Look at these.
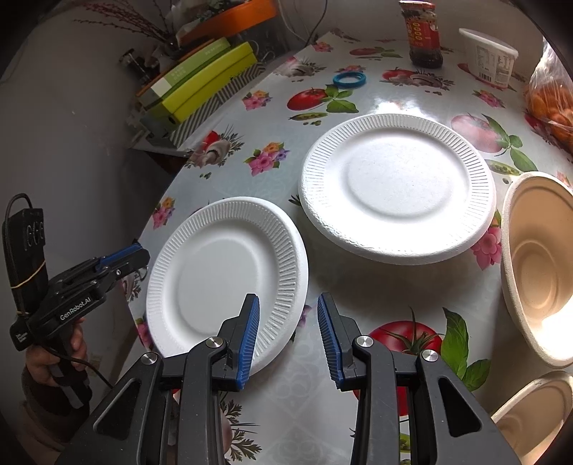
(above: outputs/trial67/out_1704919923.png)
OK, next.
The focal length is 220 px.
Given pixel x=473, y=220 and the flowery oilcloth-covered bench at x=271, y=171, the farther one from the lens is the flowery oilcloth-covered bench at x=271, y=171.
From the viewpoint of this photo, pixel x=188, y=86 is 34.7 centimeters away.
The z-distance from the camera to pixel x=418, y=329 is 11.9 centimeters.
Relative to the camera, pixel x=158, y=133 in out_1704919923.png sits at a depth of 47.9 centimeters.
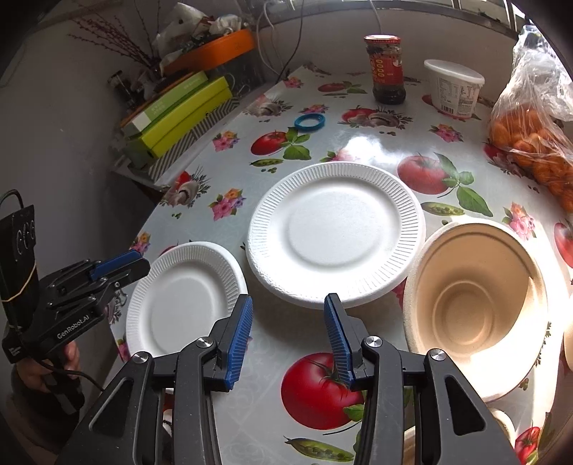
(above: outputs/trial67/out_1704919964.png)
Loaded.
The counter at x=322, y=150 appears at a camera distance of 29.0 centimeters.
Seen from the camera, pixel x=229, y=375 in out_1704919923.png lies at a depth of 6.5 centimeters.
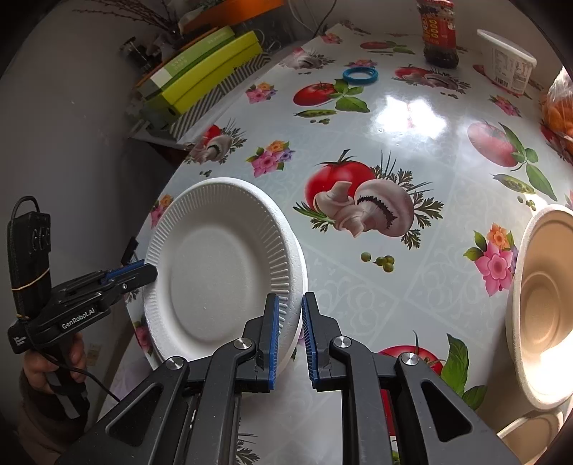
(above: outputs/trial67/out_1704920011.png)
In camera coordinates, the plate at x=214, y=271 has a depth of 17.0 centimeters.
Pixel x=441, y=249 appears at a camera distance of 13.2 centimeters.
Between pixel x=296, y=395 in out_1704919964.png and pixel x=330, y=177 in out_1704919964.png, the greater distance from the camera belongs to pixel x=330, y=177 in out_1704919964.png.
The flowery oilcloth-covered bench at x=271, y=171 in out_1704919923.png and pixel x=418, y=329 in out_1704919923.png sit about 20.9 centimeters from each other.
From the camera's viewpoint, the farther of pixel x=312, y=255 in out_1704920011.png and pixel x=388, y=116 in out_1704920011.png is pixel x=388, y=116 in out_1704920011.png.
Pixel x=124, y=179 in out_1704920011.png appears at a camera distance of 81.3 centimeters.
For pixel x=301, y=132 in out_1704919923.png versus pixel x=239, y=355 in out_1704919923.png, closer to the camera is pixel x=239, y=355 in out_1704919923.png.
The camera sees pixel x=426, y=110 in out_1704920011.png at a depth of 18.2 centimeters.
